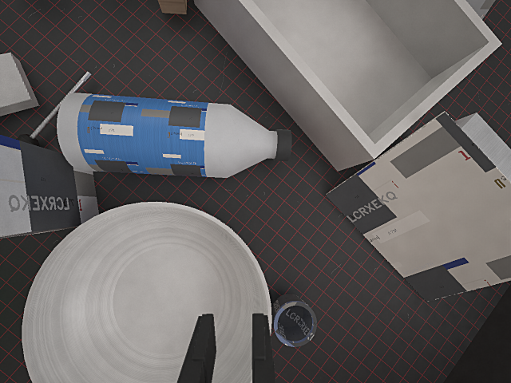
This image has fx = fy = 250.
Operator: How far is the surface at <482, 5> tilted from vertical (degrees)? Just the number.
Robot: 32
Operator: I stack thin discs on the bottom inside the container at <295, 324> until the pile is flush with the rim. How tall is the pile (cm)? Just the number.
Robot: 2.7
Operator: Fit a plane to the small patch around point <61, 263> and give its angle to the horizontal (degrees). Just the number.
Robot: 73
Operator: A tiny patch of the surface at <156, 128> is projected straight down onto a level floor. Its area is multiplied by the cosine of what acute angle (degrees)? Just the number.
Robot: 1
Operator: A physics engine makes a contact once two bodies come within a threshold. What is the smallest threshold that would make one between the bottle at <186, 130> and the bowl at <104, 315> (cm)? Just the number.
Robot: 2.7
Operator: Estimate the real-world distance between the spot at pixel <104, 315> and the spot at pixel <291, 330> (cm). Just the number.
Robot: 18.5
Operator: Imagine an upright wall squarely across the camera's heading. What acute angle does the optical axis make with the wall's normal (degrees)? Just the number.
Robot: 84
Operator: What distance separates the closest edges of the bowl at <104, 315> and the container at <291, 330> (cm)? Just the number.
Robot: 1.1
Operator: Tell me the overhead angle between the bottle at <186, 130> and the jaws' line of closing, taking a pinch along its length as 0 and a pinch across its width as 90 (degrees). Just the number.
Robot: 3
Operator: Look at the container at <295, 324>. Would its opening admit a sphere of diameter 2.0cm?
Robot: yep
